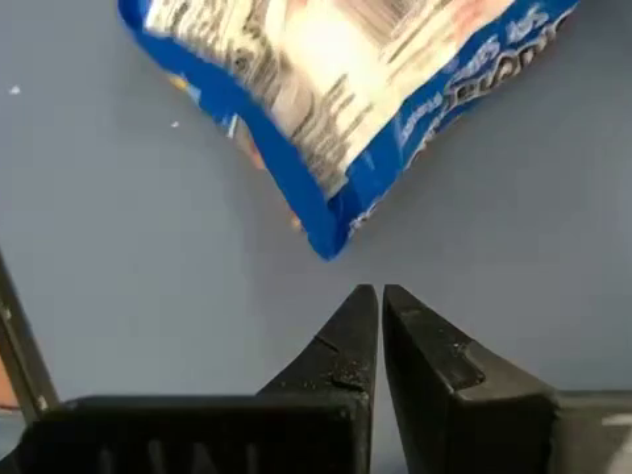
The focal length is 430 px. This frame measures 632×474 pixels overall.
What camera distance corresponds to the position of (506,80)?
0.130 m

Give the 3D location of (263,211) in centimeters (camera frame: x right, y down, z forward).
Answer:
(-1.8, -0.9, 15.4)

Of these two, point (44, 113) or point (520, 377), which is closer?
point (520, 377)

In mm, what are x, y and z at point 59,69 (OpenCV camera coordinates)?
(-102, -67, 178)

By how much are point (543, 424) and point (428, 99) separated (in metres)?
0.088

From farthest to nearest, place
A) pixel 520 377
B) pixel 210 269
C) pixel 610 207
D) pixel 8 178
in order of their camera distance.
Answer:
pixel 8 178
pixel 210 269
pixel 610 207
pixel 520 377

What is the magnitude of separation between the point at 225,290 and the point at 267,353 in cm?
2.7

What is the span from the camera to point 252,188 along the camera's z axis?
0.155 meters

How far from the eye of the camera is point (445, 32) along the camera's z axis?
102 millimetres

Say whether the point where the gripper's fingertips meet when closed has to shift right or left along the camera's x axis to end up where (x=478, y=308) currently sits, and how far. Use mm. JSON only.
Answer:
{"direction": "right", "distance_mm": 34}

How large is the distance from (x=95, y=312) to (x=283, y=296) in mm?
78

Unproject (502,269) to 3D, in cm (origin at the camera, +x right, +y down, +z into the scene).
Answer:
(5.9, 1.0, 13.1)

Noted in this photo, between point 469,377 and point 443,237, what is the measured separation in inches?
3.21

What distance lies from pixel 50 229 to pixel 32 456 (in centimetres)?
16.6

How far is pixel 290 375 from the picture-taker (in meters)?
0.063

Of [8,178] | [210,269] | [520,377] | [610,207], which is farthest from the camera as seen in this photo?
[8,178]

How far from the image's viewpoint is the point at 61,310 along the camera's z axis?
0.178 m

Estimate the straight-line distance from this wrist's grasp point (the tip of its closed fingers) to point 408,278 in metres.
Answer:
0.035

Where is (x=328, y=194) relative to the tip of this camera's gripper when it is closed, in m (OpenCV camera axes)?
(-0.015, -0.029, 0.006)

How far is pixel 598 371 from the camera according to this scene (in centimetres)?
12.3

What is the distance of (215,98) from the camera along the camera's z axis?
15.1 cm

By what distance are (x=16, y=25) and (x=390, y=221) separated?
0.174 metres

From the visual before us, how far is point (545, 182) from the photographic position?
12.7cm

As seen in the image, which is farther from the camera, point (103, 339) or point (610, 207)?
point (103, 339)

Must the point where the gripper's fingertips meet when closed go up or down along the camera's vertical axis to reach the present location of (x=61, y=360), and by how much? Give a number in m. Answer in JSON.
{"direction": "down", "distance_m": 0.031}

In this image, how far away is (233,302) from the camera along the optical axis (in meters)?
0.158

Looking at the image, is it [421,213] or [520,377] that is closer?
[520,377]
